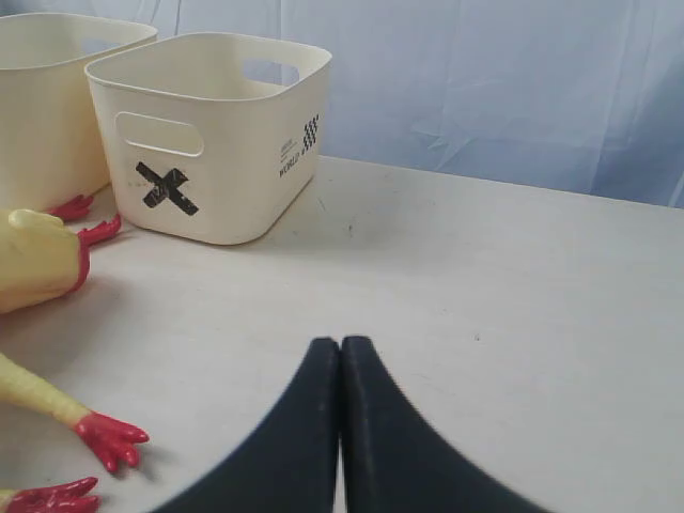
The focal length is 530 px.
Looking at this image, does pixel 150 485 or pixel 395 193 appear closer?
pixel 150 485

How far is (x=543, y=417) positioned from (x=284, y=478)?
1.084 ft

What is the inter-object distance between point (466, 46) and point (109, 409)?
2.022 ft

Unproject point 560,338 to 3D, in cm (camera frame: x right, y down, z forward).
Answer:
(17.4, 8.2, 42.0)

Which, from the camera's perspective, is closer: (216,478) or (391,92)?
(216,478)

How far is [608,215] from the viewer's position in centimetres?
61.5

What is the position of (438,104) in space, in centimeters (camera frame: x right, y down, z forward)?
(14.2, -18.9, 76.4)

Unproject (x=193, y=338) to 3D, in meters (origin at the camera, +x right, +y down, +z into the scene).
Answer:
(-0.107, 0.076, 0.387)

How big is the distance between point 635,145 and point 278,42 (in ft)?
1.639

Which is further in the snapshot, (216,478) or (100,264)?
(100,264)

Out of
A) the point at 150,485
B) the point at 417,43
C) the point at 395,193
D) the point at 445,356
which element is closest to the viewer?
the point at 150,485

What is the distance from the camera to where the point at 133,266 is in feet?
1.496

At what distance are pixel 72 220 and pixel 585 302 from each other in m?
0.481

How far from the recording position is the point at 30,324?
0.387 m

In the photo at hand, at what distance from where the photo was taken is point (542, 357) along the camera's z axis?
401 millimetres

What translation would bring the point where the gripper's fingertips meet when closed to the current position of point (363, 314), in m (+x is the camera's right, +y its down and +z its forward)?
(0.020, 0.033, 0.306)

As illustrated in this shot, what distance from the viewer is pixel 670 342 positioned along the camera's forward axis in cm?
42.7

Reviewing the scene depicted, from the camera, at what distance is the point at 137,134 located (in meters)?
0.454

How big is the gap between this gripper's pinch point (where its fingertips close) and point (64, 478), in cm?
24.6

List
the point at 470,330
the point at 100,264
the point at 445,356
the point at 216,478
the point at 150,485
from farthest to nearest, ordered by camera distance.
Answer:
1. the point at 100,264
2. the point at 470,330
3. the point at 445,356
4. the point at 150,485
5. the point at 216,478

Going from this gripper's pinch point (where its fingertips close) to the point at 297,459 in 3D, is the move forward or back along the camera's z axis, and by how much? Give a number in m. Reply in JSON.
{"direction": "back", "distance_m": 0.049}

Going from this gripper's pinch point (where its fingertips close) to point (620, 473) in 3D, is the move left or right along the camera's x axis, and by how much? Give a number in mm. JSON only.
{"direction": "right", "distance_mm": 168}

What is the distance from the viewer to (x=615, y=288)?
488 millimetres

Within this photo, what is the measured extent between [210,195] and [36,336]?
168mm

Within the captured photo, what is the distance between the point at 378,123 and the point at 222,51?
264mm

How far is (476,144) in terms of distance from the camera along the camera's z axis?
781 mm

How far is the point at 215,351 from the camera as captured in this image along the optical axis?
0.377 m
